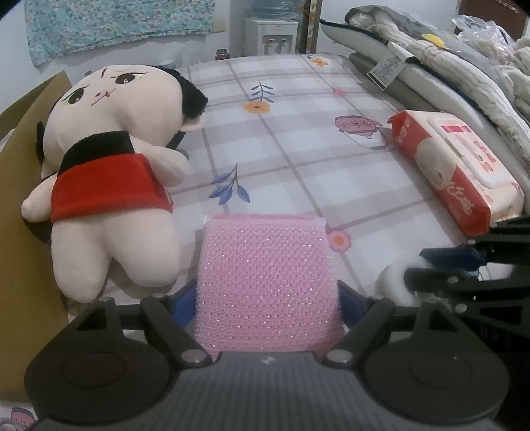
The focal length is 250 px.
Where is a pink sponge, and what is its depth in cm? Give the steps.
Position in the image: (267, 292)
Edges: (197, 286), (335, 283)
Apparent size = sqrt((335 - 197)^2 + (286 - 283)^2) = 138 px
Actual size ≈ 7.2 cm
Distance from the camera = focal length * actual size / apparent size = 250 * 7.2 / 138 = 13.0 cm
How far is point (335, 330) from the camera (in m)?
0.111
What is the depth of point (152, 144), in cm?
16.1
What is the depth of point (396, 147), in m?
0.262
